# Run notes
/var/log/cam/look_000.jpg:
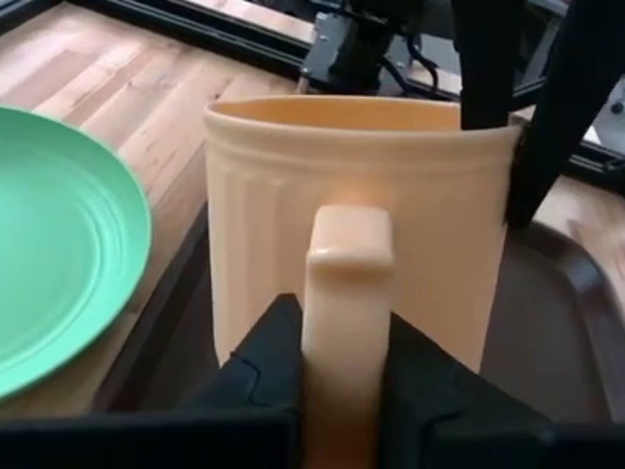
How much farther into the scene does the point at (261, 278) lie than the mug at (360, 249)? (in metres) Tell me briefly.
About 0.038 m.

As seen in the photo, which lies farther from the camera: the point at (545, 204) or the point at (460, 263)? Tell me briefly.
I think the point at (545, 204).

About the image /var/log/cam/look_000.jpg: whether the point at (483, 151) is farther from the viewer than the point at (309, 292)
yes

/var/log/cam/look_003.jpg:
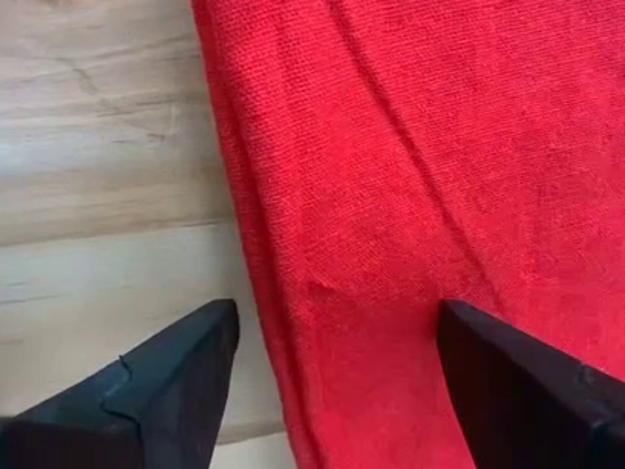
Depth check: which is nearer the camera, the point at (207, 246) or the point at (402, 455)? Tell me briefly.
The point at (207, 246), by the look of it.

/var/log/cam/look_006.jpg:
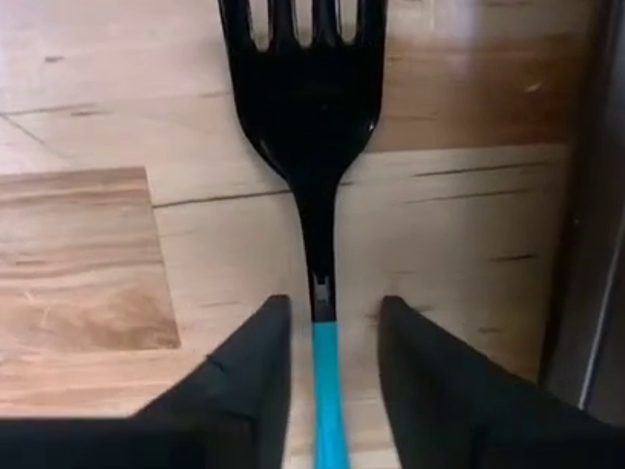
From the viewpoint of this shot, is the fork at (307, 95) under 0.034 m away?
no

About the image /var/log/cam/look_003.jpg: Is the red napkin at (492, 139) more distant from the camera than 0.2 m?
no

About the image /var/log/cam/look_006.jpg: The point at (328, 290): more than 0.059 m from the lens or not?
yes

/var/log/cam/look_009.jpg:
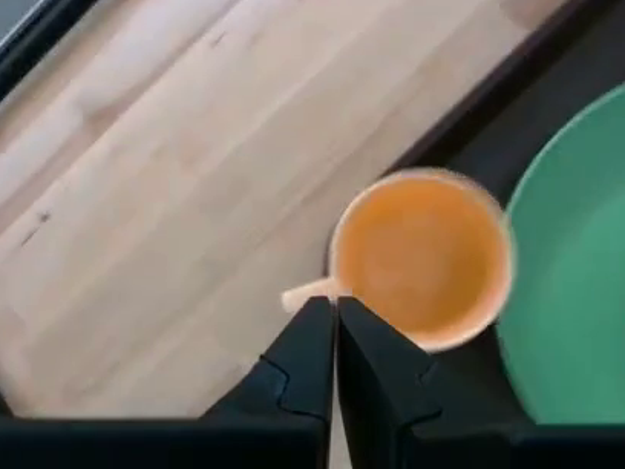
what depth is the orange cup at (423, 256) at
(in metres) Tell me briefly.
It's about 0.261 m away.

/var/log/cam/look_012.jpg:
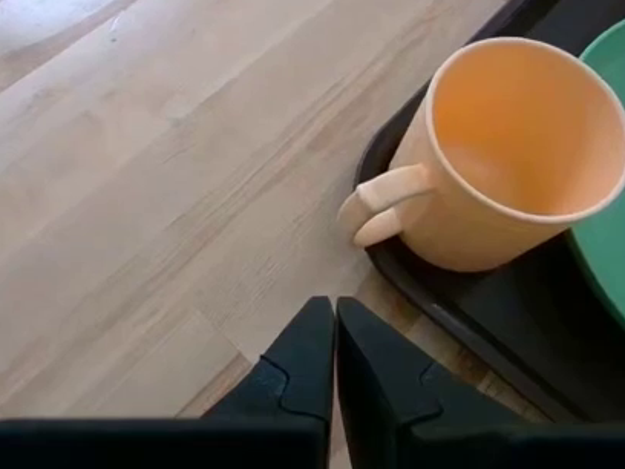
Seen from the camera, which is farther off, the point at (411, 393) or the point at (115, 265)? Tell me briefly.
The point at (115, 265) is the more distant one.

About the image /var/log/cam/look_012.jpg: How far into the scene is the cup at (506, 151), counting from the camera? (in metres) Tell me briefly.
0.272 m.

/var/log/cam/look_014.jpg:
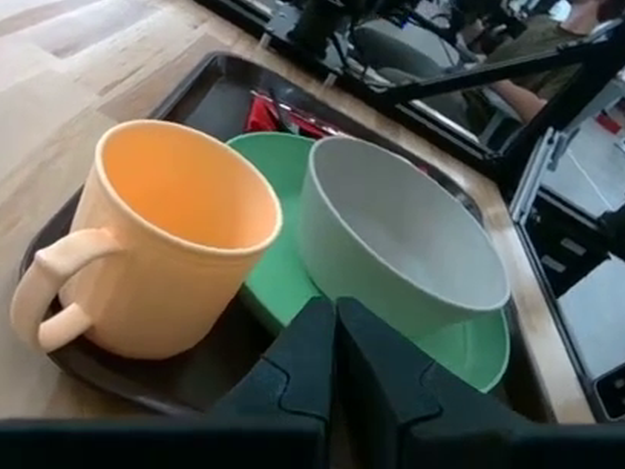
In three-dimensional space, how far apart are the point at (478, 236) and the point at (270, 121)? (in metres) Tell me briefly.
Just about 0.226 m.

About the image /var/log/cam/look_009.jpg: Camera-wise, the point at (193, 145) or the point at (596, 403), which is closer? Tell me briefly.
The point at (596, 403), I think.

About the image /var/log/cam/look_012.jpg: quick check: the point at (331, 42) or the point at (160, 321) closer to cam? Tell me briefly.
I'd say the point at (160, 321).

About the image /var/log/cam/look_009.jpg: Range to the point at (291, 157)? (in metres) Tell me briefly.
About 0.357 m.

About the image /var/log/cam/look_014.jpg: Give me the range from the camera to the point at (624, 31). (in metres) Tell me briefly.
The depth is 0.658 m.

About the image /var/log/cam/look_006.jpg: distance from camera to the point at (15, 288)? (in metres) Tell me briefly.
That's 0.093 m.

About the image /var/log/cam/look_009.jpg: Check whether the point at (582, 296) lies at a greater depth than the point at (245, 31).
no

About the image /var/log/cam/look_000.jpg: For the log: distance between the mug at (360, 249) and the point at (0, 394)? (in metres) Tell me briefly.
It's about 0.232 m.

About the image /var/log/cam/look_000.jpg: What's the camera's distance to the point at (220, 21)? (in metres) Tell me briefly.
It's 0.630 m away.

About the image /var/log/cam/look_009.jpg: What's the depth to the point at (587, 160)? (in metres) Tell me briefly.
Estimated at 0.297 m.

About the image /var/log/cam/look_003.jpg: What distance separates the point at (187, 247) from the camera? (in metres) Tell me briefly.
0.102 m.

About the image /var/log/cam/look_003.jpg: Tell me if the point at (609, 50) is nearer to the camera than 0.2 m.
yes

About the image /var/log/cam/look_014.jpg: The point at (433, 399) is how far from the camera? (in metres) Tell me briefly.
About 0.064 m.

